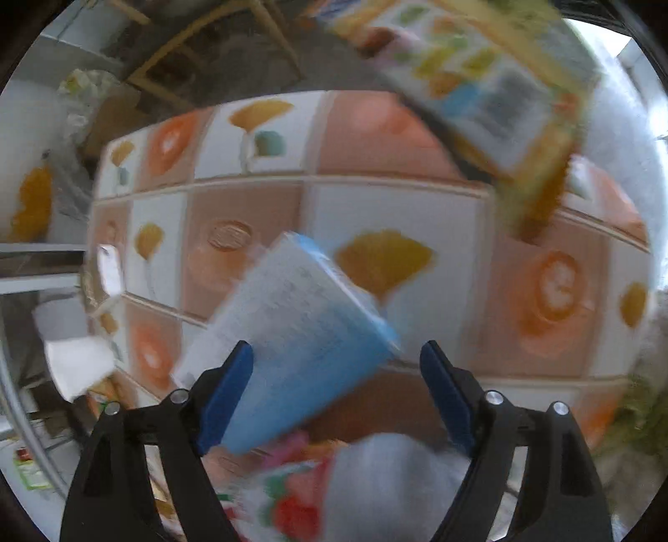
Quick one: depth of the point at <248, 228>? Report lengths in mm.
148 mm.
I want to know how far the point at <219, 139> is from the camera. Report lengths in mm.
154 mm.
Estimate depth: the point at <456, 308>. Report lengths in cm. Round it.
12 cm.
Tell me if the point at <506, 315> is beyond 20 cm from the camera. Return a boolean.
False
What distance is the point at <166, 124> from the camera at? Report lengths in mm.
173 mm.
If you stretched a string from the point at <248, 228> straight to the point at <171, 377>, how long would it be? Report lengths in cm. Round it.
15 cm.
